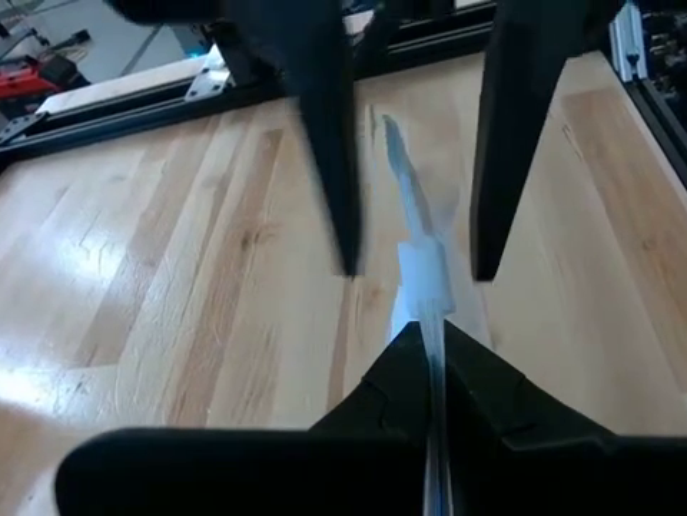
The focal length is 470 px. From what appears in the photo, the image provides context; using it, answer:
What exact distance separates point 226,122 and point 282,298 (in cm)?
28.5

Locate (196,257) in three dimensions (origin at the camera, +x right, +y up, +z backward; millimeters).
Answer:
(-121, 1, -396)

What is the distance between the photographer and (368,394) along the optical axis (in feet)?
0.226

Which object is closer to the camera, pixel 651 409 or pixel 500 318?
pixel 651 409

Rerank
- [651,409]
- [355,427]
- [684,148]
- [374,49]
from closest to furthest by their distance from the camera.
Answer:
[355,427]
[651,409]
[684,148]
[374,49]

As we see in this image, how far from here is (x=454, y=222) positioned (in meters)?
0.332

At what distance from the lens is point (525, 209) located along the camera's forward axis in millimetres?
318

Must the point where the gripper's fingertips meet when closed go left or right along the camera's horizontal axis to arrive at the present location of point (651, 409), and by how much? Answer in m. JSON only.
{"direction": "right", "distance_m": 0.131}

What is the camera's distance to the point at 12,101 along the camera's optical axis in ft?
8.443

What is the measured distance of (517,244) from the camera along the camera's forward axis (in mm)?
302

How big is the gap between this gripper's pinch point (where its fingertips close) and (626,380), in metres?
0.177

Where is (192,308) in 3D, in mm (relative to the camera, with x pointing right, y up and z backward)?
(-113, -38, -358)

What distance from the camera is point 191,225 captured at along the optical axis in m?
0.428

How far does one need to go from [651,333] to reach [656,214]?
89 millimetres

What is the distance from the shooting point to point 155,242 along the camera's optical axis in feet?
1.407

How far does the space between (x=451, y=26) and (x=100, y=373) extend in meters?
0.468

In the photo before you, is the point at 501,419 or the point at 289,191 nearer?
the point at 501,419

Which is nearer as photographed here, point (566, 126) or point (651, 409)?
point (651, 409)

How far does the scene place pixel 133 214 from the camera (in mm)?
471

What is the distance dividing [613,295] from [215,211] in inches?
12.99

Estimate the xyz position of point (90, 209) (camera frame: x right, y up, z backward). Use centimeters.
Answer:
(-26.2, 5.0, -50.3)

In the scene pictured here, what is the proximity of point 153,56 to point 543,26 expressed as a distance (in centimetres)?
359.0

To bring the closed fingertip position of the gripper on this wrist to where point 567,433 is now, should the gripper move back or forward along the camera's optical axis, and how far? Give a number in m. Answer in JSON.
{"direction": "back", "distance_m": 0.053}

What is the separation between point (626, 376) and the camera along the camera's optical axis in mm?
226

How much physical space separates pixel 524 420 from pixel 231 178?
43.4cm

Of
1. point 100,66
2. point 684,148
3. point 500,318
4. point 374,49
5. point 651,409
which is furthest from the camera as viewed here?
point 100,66

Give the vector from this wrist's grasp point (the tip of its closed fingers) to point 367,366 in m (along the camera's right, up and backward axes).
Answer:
(-0.004, -0.045, -0.171)
